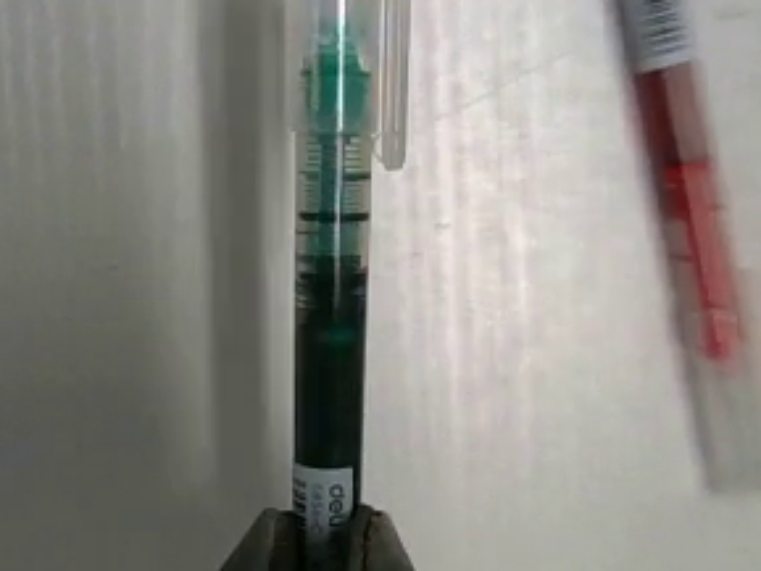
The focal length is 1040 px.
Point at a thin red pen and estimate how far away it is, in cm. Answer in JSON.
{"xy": [662, 90], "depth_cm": 18.8}
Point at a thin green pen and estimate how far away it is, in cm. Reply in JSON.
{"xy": [325, 301], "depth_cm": 14.0}
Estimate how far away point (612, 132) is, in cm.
19.5
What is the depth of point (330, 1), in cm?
13.2
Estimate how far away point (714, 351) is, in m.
0.20
